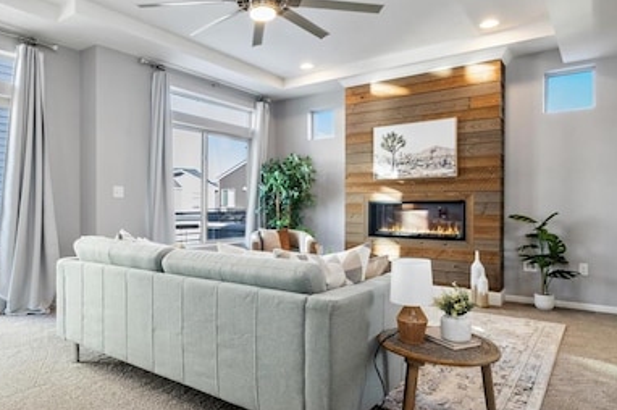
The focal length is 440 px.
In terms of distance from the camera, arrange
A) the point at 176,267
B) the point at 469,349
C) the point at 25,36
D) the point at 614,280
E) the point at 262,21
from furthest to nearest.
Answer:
the point at 614,280 > the point at 25,36 > the point at 262,21 > the point at 176,267 > the point at 469,349

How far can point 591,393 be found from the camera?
9.22ft

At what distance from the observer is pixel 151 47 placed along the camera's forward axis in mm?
4714

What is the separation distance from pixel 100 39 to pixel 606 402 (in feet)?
16.9

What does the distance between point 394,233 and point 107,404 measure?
4.34m

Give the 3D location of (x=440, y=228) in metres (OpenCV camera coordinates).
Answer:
(1.59, 0.30, 5.66)

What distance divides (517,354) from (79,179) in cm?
458

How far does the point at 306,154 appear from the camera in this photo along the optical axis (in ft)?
23.3

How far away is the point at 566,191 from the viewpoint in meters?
5.21

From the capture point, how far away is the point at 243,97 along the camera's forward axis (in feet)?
21.9

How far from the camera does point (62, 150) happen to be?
4593mm

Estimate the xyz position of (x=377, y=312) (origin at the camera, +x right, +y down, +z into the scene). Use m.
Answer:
(0.32, 0.53, 2.21)

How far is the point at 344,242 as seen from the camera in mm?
6453

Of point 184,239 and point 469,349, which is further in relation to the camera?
point 184,239

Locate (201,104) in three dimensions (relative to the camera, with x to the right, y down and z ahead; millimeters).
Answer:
(-1569, -1446, 6185)

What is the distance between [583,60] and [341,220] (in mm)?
3421

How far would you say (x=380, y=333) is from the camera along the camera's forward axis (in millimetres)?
2246

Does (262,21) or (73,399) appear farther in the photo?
(262,21)

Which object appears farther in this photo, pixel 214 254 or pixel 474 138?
pixel 474 138

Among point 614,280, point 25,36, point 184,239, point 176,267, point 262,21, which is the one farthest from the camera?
point 184,239

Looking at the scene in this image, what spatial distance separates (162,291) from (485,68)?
4.51 meters

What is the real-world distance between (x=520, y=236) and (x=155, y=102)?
4.57 m

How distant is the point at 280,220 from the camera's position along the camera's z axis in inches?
262
